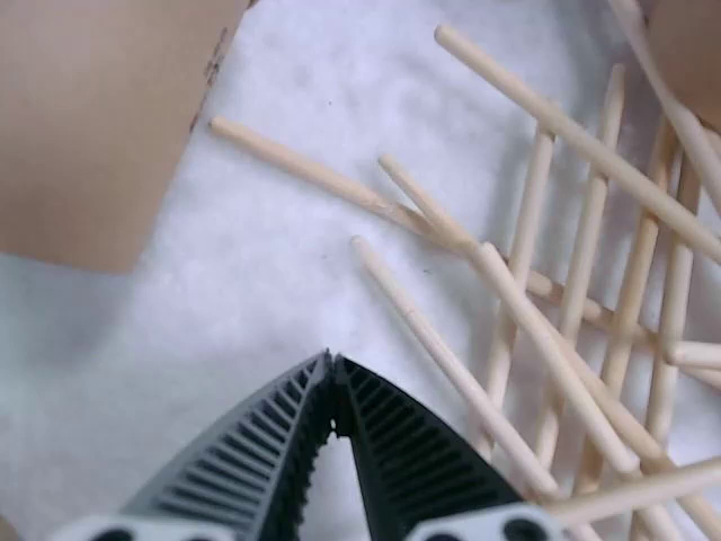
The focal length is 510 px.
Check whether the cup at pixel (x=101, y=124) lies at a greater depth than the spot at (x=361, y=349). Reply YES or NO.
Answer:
NO
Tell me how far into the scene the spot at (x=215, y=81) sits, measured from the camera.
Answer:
16.3 centimeters
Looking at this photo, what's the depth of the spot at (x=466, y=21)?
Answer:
16.1 centimeters
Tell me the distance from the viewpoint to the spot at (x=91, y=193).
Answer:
10.9 centimeters
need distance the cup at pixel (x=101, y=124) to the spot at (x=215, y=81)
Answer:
6.4 centimeters
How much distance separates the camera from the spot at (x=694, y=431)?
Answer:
13.2 centimeters
